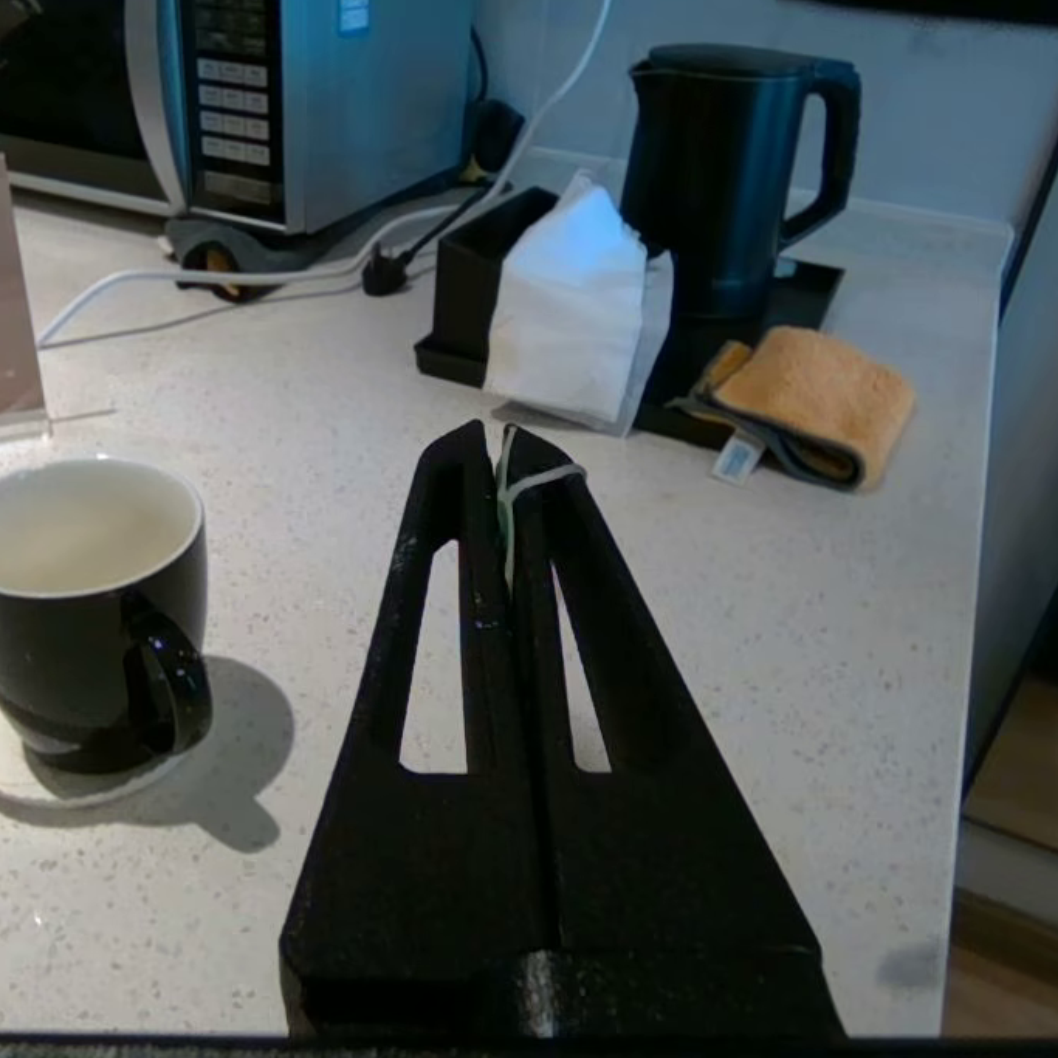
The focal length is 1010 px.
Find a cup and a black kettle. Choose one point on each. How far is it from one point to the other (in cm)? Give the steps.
Cup: at (72, 541), depth ≈ 39.1 cm
Black kettle: at (719, 92), depth ≈ 69.1 cm
Gap across the image ≈ 45.8 cm
Depth gap = 69.1 - 39.1 = 30.0 cm
Straight-line distance = √(gap across the image² + depth gap²) = √(45.8² + 30.0²) = 54.8 cm
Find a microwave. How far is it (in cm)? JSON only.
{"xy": [209, 79], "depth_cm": 77.4}
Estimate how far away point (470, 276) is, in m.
0.631
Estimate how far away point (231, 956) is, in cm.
32.0
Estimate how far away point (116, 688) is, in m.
0.347
